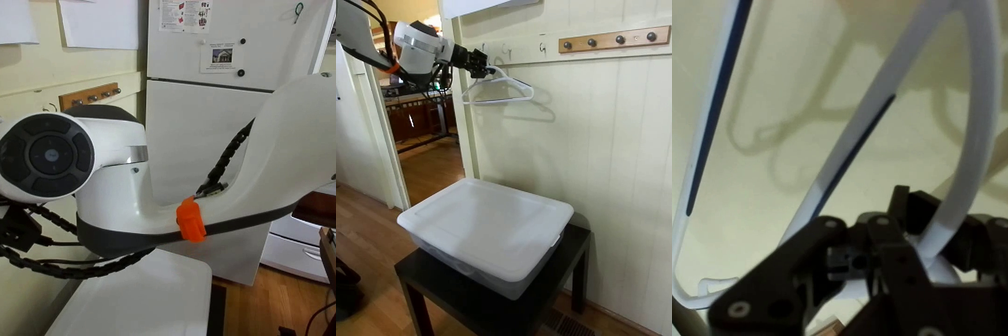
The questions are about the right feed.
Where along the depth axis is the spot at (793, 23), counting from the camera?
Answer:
27.4 cm
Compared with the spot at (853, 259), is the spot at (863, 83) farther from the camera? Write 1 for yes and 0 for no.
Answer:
1
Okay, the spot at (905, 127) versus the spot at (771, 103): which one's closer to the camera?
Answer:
the spot at (905, 127)
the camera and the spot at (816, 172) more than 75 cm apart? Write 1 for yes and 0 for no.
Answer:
0
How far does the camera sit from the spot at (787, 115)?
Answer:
32.6 cm
